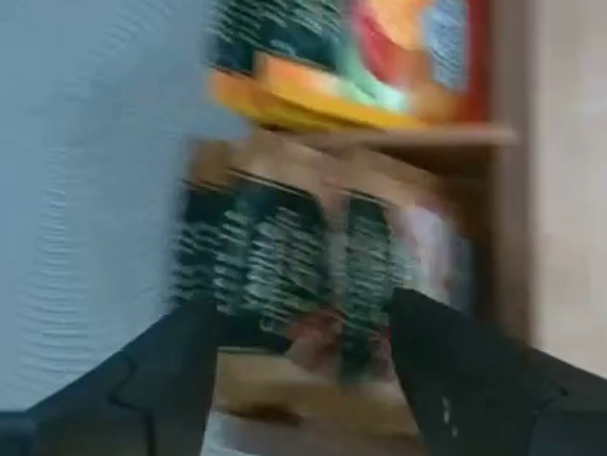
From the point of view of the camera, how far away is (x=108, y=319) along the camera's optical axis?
20.6cm

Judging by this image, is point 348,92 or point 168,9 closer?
point 348,92

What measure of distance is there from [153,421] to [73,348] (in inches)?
6.86

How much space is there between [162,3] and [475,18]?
0.15 m

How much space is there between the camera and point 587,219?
6.34 inches

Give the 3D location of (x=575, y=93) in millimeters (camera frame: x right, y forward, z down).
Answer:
(91, 167, -45)

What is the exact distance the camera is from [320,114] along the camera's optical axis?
0.420ft

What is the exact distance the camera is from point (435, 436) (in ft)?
0.29

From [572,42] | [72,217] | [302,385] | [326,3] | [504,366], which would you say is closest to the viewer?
[504,366]

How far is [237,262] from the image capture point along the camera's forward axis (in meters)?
0.11

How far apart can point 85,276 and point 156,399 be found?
0.568 feet

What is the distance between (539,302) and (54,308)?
20.3 centimetres

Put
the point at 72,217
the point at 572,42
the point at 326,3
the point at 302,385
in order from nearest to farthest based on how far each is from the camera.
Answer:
1. the point at 302,385
2. the point at 326,3
3. the point at 572,42
4. the point at 72,217

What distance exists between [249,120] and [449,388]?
0.08 metres

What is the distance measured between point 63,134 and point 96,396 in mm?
207

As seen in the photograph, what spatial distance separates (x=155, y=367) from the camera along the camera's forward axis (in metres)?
0.07

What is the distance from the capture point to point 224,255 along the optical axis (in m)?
0.11

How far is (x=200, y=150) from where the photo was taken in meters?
0.12

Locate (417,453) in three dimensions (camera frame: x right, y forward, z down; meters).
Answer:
(0.025, 0.107, 0.050)

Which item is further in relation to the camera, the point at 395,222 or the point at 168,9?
the point at 168,9

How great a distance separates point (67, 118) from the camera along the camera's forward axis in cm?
22.9

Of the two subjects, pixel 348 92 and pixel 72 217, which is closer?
pixel 348 92

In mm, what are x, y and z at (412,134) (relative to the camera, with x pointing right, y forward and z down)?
(29, 131, -25)
